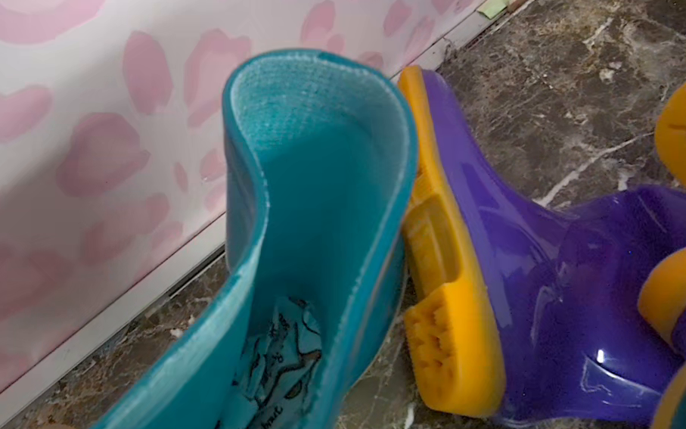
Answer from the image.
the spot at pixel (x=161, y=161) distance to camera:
33 centimeters
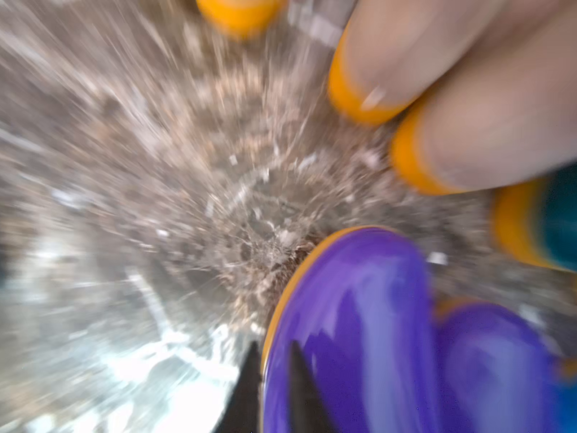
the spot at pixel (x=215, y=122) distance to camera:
16 centimeters
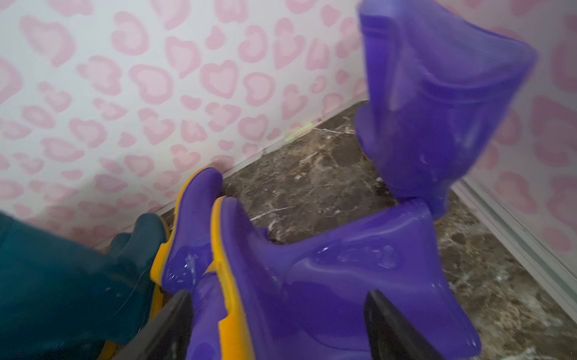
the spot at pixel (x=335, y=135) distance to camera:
51 centimeters
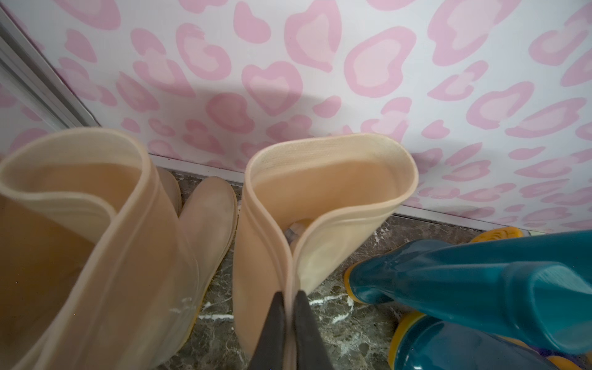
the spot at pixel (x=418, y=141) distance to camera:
31 centimeters
